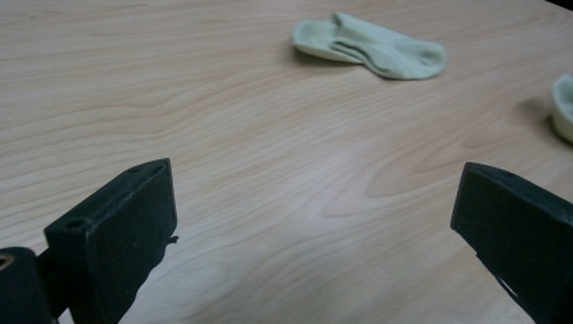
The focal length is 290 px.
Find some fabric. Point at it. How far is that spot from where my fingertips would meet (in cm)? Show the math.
Where the fingertips would meet: pixel (311, 181), depth ~ 11.4 cm
Fabric: pixel (342, 38), depth ~ 26.2 cm
Forward = object depth - fingertip depth = 26.2 - 11.4 = 14.8 cm
Right of the fingertips ~ 4.1 cm
Down from the fingertips ~ -11.9 cm
Total distance = sqrt(forward**2 + right**2 + down**2) = sqrt(14.8**2 + 4.1**2 + (-11.9)**2) = 19.4 cm
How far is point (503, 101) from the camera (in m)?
0.24
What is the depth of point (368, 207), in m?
0.15
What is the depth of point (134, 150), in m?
0.16
